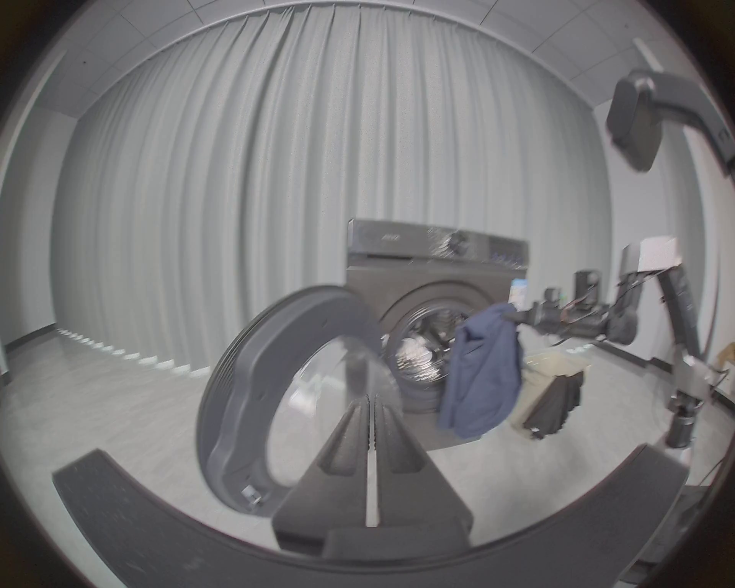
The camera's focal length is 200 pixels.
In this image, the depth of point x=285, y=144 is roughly 86 cm.
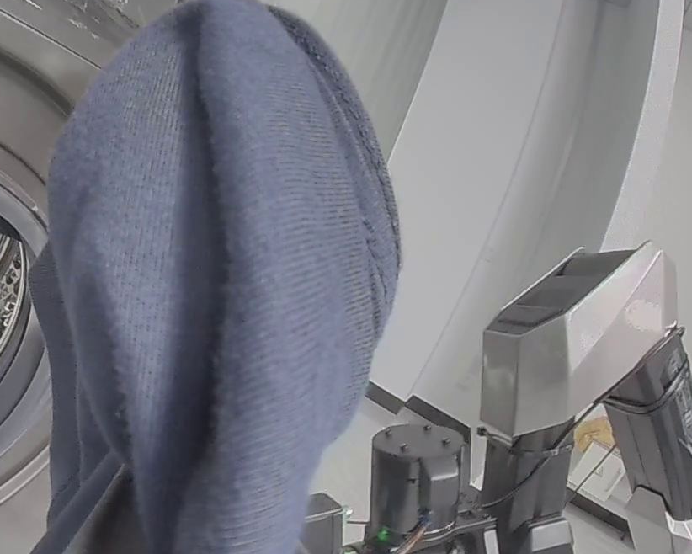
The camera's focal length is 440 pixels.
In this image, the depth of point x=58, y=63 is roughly 21 cm.
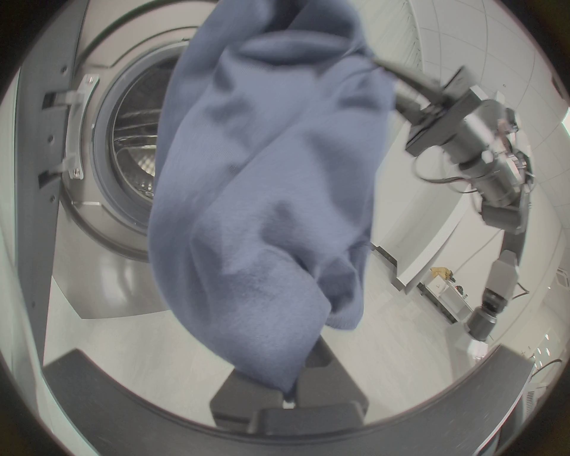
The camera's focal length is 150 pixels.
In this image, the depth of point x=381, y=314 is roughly 89 cm.
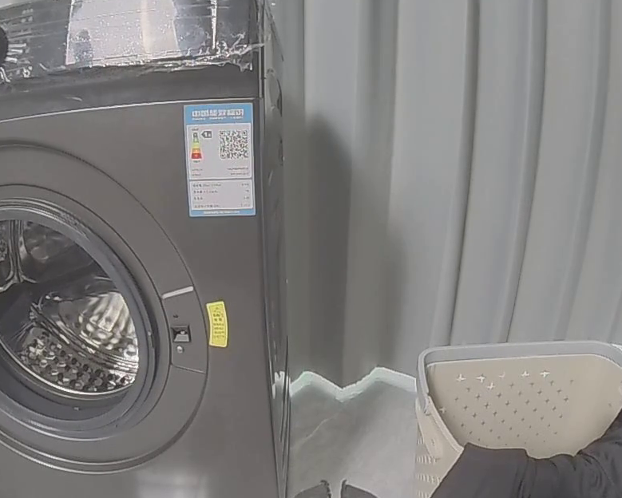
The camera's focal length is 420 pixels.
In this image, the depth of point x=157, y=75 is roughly 37 cm.
